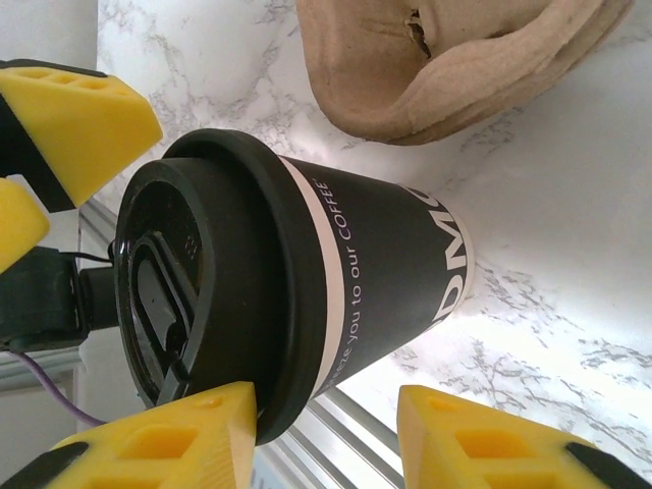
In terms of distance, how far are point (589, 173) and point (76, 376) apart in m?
0.84

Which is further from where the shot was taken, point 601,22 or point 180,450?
point 601,22

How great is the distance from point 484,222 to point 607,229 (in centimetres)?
4.4

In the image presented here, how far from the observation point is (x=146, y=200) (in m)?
0.11

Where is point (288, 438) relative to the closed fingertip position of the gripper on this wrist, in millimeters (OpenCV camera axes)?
(-26, 96, 182)

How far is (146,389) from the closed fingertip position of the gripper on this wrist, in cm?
5.6

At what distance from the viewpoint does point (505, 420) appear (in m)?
0.07

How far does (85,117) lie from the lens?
0.15 metres

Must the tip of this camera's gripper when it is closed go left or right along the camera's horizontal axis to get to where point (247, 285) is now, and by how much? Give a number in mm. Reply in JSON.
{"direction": "left", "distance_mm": 17}

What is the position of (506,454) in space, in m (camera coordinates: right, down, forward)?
(0.032, 0.036, 0.070)

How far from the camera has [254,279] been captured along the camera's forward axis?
0.280ft

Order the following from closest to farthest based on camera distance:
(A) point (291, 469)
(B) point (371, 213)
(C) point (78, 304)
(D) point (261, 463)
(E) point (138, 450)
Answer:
(E) point (138, 450) < (B) point (371, 213) < (A) point (291, 469) < (D) point (261, 463) < (C) point (78, 304)

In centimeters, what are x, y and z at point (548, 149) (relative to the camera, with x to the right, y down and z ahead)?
(8.2, -3.7, 14.7)

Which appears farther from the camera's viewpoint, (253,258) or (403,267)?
(403,267)

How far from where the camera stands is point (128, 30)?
0.45 m

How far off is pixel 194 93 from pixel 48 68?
7.67 inches

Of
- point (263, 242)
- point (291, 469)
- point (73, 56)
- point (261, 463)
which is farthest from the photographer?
point (73, 56)

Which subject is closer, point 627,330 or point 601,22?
point 601,22

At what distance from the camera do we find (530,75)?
3.95 inches

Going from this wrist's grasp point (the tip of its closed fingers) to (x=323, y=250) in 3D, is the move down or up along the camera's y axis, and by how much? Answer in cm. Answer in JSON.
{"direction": "up", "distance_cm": 3.6}

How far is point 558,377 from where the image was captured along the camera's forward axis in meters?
0.15

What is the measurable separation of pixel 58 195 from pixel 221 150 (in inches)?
4.59

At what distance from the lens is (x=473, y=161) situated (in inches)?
6.65

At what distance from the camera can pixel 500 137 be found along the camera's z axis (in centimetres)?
16.0

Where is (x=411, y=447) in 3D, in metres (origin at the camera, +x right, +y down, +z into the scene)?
(0.017, 0.040, 0.081)

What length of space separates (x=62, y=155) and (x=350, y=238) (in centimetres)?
13.4

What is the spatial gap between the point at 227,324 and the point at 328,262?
26 mm
